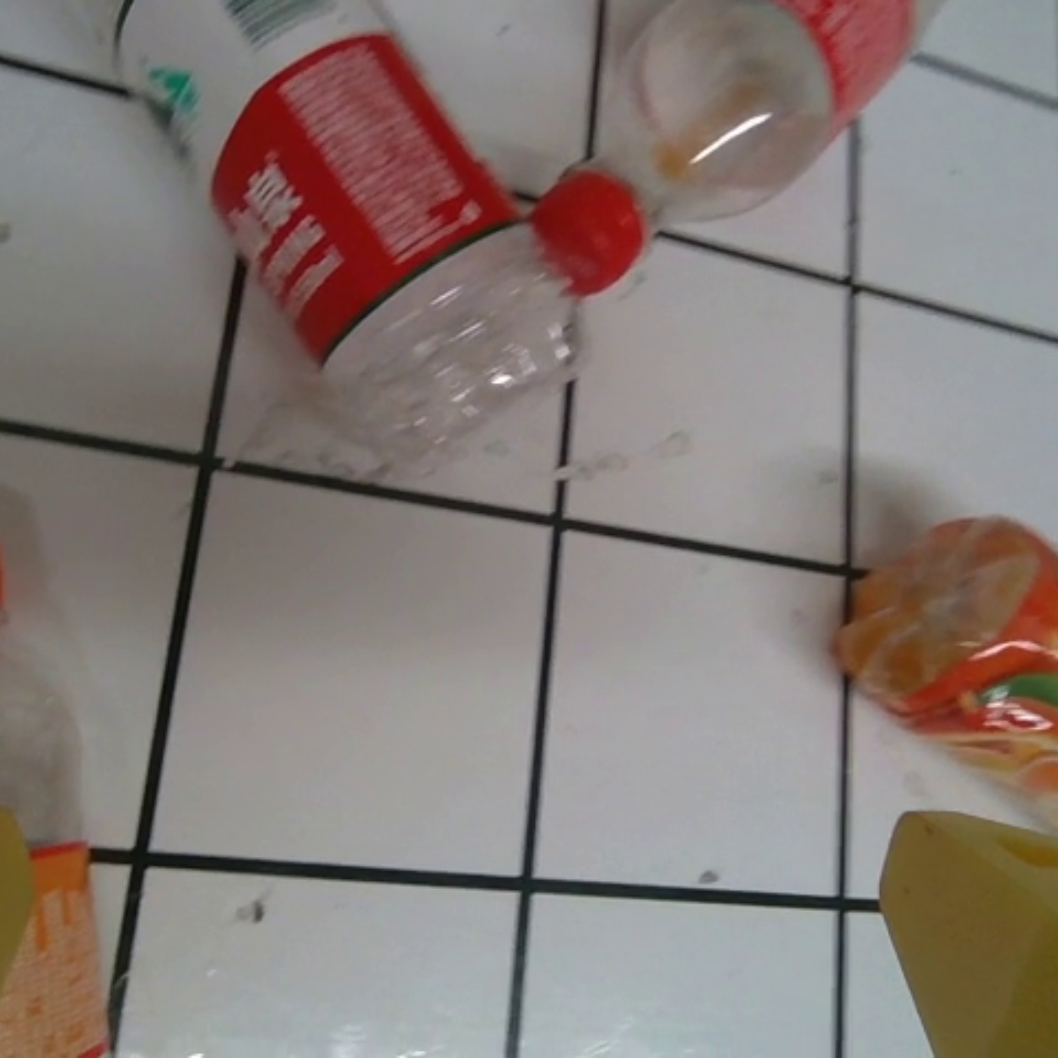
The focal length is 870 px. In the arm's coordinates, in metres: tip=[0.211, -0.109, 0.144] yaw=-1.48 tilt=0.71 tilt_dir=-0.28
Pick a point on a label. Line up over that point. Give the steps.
Label: pixel (47, 1015)
Spot straight below the gripper: (293, 766)
Offset right in the picture ≈ -0.049 m
Offset up in the picture ≈ -0.039 m
Picture right, in the arm's axes = (cos(yaw), sin(yaw)) = (cos(-1.48), sin(-1.48)) = (0.091, -0.996)
Picture up, in the arm's axes = (-sin(yaw), cos(yaw)) = (0.996, 0.091)
Move = offset right × picture right + offset up × picture up = -0.049 × (0.091, -0.996) + (-0.039) × (0.996, 0.091) = (-0.043, 0.045) m
Target = tip + move = (0.211, -0.109) + (-0.043, 0.045) = (0.168, -0.064) m
Length of the move = √((-0.043)² + 0.045²) = 0.062 m
Lined up before moving (within 0.02 m)? 0.062 ≥ 0.02, so no
